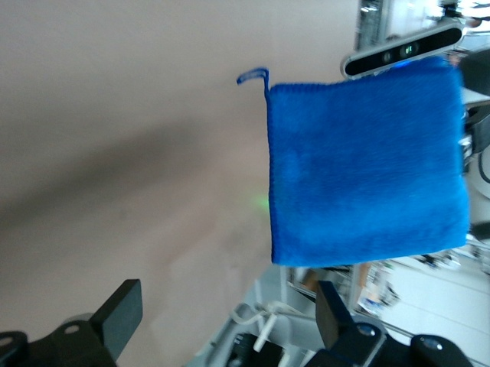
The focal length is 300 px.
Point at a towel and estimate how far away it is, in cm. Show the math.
Location: (367, 164)
Edges: (269, 169), (461, 156)
Size in pixels = √((461 - 269)² + (169 - 156)²) = 192 px
Physical size ≈ 12.4 cm
Depth = focal length · physical size / size in pixels = 300 · 12.4 / 192 = 19.4 cm
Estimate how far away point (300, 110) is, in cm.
20.0
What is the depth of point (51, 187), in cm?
43.8
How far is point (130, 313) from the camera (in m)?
0.14
